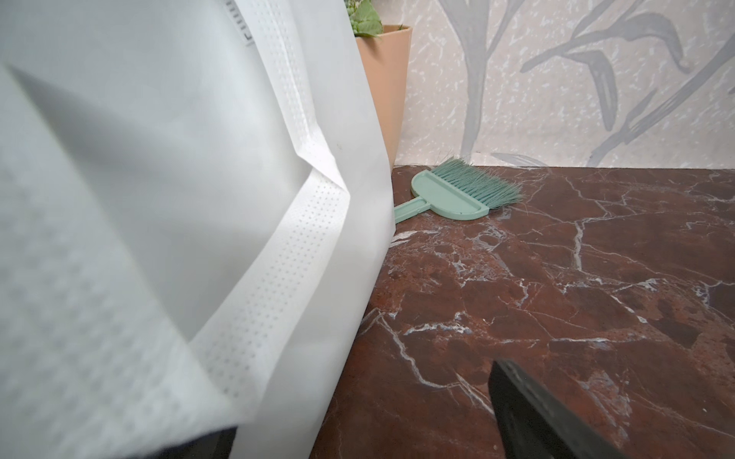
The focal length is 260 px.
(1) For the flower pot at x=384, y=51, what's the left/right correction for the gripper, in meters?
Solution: 0.016m right, roughly.
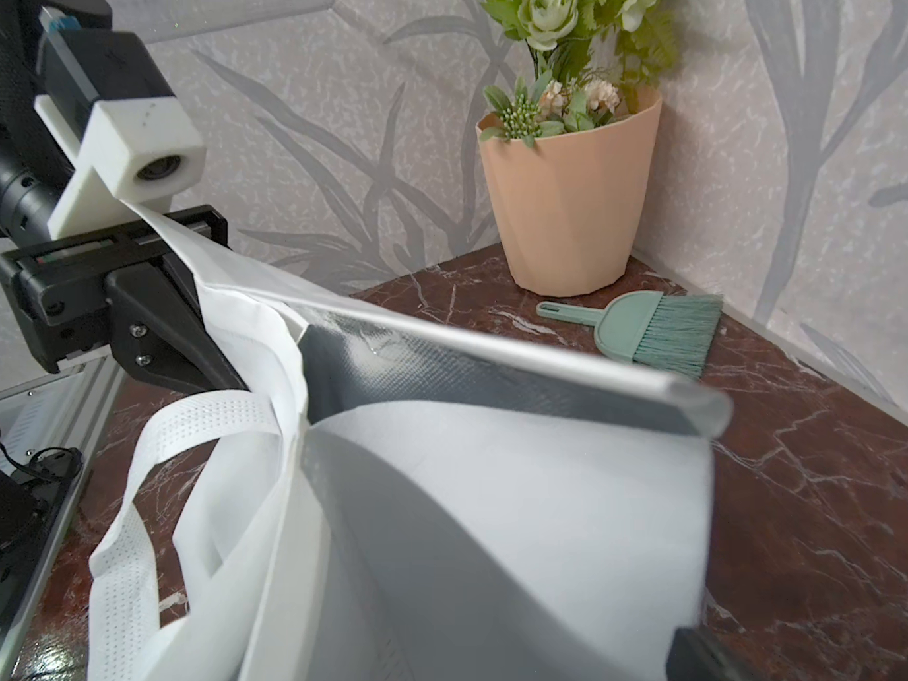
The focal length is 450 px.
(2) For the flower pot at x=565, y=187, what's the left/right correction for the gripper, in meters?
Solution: 0.103m right, roughly.
